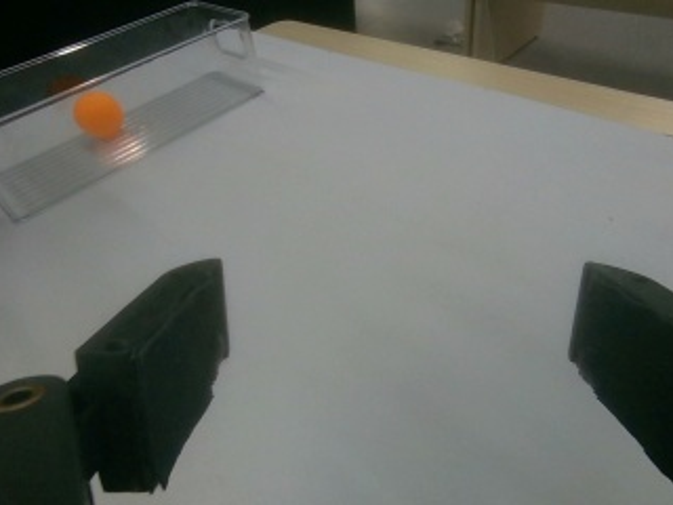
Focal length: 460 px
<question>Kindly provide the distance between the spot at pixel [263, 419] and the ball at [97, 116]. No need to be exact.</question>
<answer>283 millimeters</answer>
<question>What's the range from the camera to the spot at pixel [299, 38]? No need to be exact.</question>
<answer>622 millimeters</answer>
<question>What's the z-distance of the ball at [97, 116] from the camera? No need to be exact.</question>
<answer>366 millimeters</answer>
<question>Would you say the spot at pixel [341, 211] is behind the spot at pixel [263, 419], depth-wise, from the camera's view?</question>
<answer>yes</answer>
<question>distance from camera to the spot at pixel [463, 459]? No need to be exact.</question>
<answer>193 millimeters</answer>
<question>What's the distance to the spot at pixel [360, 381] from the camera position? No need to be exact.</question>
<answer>225 millimeters</answer>
